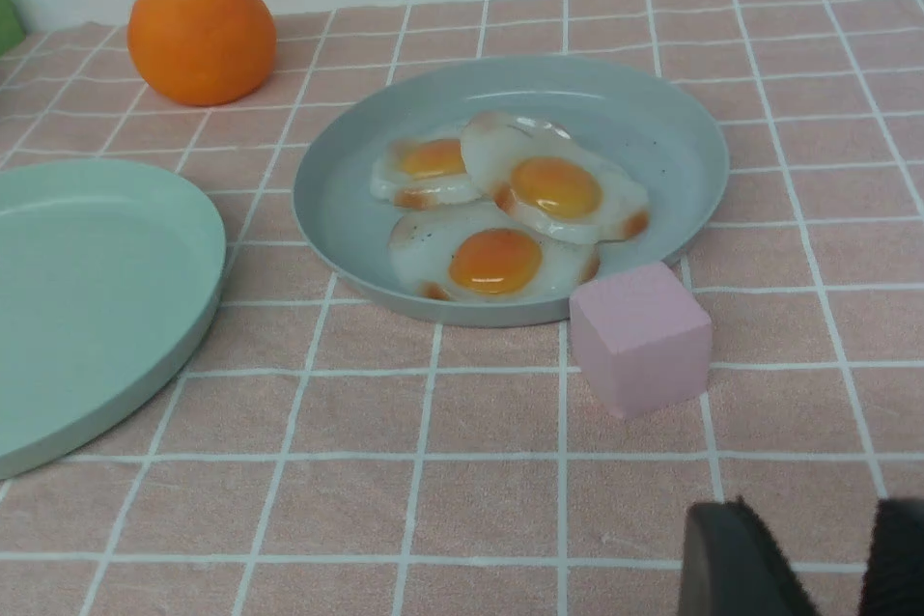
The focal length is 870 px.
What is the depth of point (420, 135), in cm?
43.0
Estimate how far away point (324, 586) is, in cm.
26.4
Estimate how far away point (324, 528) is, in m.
0.279
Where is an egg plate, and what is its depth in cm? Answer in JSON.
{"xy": [655, 108], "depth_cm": 41.8}
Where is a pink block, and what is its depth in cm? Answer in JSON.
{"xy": [642, 334], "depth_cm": 27.6}
